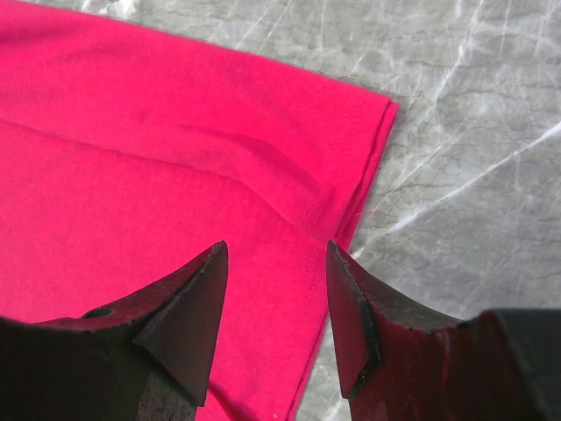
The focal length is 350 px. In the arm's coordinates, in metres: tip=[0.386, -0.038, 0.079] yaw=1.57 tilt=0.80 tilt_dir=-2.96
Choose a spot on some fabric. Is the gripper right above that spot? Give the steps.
Fabric: at (152, 146)
Going straight down, the gripper lands at: (299, 228)
Offset right in the image ≈ -0.096 m
Offset up in the image ≈ 0.051 m
Image right, in the arm's axes = (cos(yaw), sin(yaw)) = (cos(1.57), sin(1.57)) = (0.001, 1.000)
Image up, in the arm's axes = (-sin(yaw), cos(yaw)) = (-1.000, 0.001)
Move = offset right · image right + offset up · image up = -0.096 · (0.001, 1.000) + 0.051 · (-1.000, 0.001) = (-0.051, -0.096) m
Goal = tip + move = (0.386, -0.038) + (-0.051, -0.096) = (0.335, -0.134) m
Distance to move = √((-0.051)² + (-0.096)²) = 0.109 m
Lined up (within 0.02 m)? 0.109 ≥ 0.02, so no
